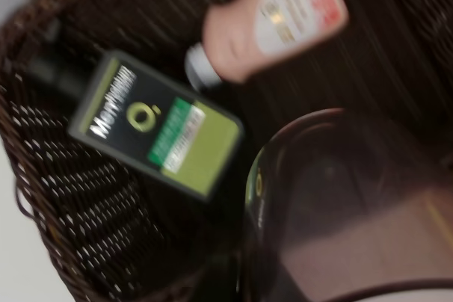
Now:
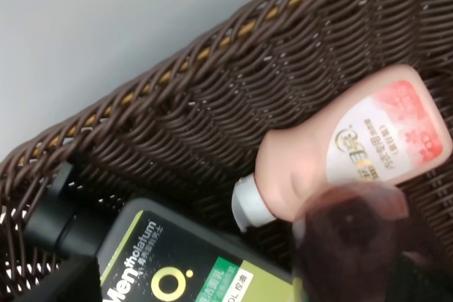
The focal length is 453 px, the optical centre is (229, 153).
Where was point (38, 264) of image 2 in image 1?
[36, 107]
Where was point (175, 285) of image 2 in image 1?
[146, 118]
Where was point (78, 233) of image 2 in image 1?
[68, 77]
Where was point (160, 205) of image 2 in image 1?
[130, 56]
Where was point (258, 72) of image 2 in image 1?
out of view
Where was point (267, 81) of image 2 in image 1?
out of view
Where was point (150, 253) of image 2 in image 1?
[127, 94]
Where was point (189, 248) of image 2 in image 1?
[154, 89]
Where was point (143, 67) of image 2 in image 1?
out of view
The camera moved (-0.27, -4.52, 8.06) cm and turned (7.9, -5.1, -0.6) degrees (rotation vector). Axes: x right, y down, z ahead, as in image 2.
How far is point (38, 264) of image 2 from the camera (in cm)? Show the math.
Same point in image 1: (36, 107)
Lens distortion: small
Corrected for the turn = (36, 107) rotated by (-7.9, 5.1, 0.6) degrees = (83, 168)
Shift in y = 168 − 264 = -96 px
Pixels from centre = 168 − 153 = 15 px
Depth = (focal length × move down − pixels from centre × move ahead) / shift = (453 × (-4.52) − 15 × 8.06) / (-96) = (-2047.56 − 120.9) / (-96) = -2168.46 / (-96) = 22.6 cm
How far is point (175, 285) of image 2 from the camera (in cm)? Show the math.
Same point in image 1: (146, 118)
Lens distortion: small
Corrected for the turn = (146, 118) rotated by (-7.9, 5.1, 0.6) degrees = (187, 180)
Shift in y = 180 − 285 = -105 px
Pixels from centre = 180 − 153 = 27 px
Depth = (focal length × move down − pixels from centre × move ahead) / shift = (453 × (-4.52) − 27 × 8.06) / (-105) = (-2047.56 − 217.62) / (-105) = -2265.18 / (-105) = 21.6 cm
